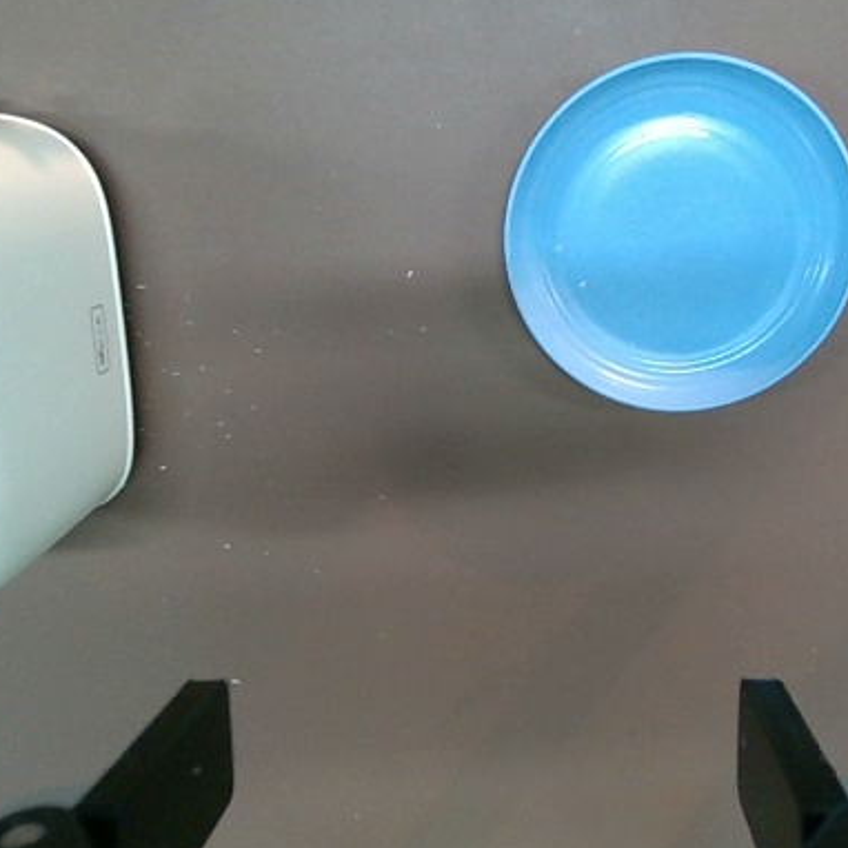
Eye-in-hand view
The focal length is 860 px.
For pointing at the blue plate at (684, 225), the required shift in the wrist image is up.
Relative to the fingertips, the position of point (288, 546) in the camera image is higher.
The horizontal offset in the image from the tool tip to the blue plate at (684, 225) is 9.1 centimetres right.
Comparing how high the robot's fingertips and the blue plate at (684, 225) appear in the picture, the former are lower.
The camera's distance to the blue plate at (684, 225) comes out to 49.0 centimetres.
